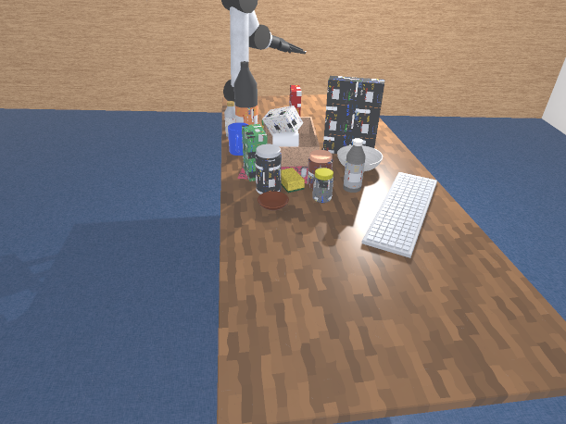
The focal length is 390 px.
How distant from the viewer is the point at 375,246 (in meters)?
1.030

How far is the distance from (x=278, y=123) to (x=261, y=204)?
44.7 centimetres

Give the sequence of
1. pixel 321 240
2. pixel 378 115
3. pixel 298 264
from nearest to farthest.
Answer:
pixel 298 264
pixel 321 240
pixel 378 115

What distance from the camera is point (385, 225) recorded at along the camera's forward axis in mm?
1089

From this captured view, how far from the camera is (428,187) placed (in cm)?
126.6

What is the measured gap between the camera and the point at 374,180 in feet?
4.370

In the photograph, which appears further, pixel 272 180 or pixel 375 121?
pixel 375 121

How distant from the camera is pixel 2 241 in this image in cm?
234.4

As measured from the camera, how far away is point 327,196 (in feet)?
3.921

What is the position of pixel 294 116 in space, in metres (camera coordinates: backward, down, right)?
(-1.475, -0.364, 0.042)

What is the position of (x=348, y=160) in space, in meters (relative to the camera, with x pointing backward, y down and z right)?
(-1.216, -0.161, 0.206)

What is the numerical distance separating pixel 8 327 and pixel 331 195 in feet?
5.457

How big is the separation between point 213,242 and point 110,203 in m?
0.883

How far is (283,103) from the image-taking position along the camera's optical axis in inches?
78.36

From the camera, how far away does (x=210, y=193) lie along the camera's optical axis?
9.253 feet

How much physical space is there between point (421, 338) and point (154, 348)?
1316 millimetres

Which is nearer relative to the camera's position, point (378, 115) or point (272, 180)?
point (272, 180)

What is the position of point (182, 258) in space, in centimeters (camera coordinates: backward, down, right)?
(-223.1, 26.8, -57.9)

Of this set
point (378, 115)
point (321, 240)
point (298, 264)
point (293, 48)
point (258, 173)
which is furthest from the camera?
point (293, 48)

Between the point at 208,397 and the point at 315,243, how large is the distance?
906mm

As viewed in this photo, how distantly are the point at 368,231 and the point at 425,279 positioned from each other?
0.660 ft

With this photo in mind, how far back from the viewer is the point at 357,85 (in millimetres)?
1347
